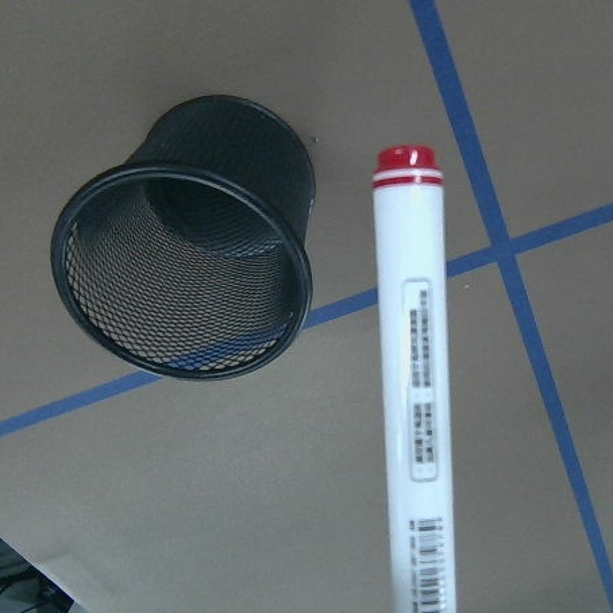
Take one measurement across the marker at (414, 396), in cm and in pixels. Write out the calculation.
Actual span: about 1.3 cm
Edge pixels: (384, 397), (449, 395)
Span in pixels = sqrt((449 - 384)^2 + (397 - 395)^2) = 65 px
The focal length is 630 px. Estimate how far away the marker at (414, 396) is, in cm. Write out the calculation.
Depth = focal length * actual span / span in pixels = 630 * 1.3 / 65 = 12.6 cm
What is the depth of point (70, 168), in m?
0.308
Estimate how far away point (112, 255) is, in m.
0.262
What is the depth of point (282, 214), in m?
0.217
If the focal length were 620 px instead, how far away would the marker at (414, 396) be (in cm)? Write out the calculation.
Depth = focal length * actual span / span in pixels = 620 * 1.3 / 65 = 12.4 cm
